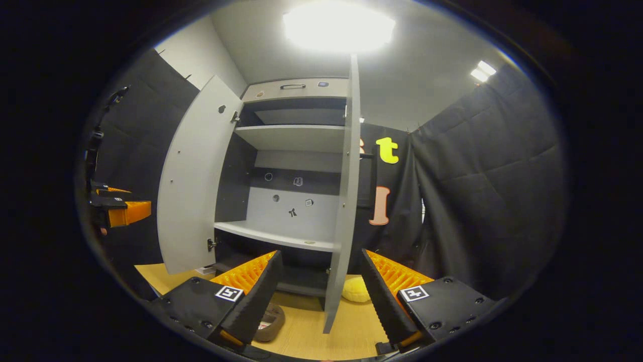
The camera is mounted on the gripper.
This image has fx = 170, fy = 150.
<question>What's the distance from my viewpoint to the yellow cushion located at column 355, row 290? A rough figure will do.</question>
<answer>Looks like 52 cm.</answer>
<question>Give the depth of the spot at pixel column 381, row 251 relative to the camera. A rough figure will do.</question>
<answer>The depth is 104 cm.</answer>
<question>Tell me the distance from the camera to the spot at pixel column 237, row 236. A rough figure will do.</question>
<answer>Maybe 69 cm.</answer>
<question>What's the distance from my viewpoint to the spot at pixel column 386, row 145? A rough figure will do.</question>
<answer>I'd say 123 cm.</answer>
<question>Tell me the distance from the viewpoint to the spot at pixel column 383, row 113. A rough figure will do.</question>
<answer>About 127 cm.</answer>
<question>Checking: how far is the spot at pixel column 269, row 247 from my camera right now? A rough figure will do.</question>
<answer>The camera is 74 cm from the spot at pixel column 269, row 247.</answer>
<question>What is the depth value of the spot at pixel column 412, row 80? A rough figure will do.</question>
<answer>It's about 97 cm away.</answer>
<question>What's the camera depth reading for the spot at pixel column 233, row 260? A rough figure will do.</question>
<answer>55 cm, roughly.</answer>
